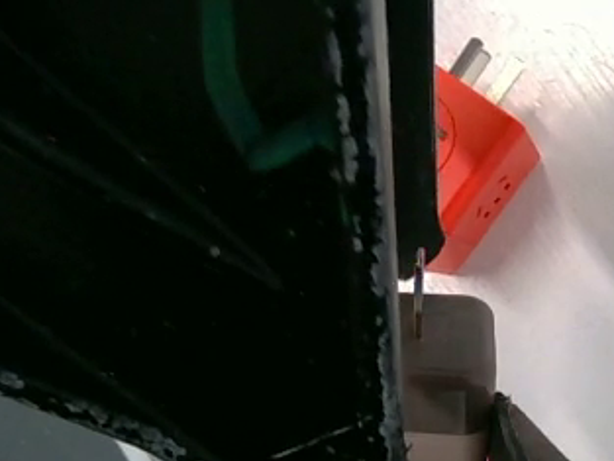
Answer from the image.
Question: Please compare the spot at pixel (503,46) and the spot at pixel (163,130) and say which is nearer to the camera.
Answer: Comparing how far the spot at pixel (503,46) and the spot at pixel (163,130) are from the camera, the nearer is the spot at pixel (163,130).

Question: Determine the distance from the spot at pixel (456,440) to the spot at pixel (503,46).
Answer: distance from the spot at pixel (456,440) to the spot at pixel (503,46) is roughly 8.5 inches

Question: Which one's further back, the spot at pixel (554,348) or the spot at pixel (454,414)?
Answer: Between the spot at pixel (554,348) and the spot at pixel (454,414), the greater distance from the camera belongs to the spot at pixel (554,348).

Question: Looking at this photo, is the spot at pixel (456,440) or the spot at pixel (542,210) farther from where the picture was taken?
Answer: Measured from the camera, the farther of the spot at pixel (456,440) and the spot at pixel (542,210) is the spot at pixel (542,210).

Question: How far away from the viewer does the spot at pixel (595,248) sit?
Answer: Seen from the camera, the spot at pixel (595,248) lies at a depth of 11.3 inches.

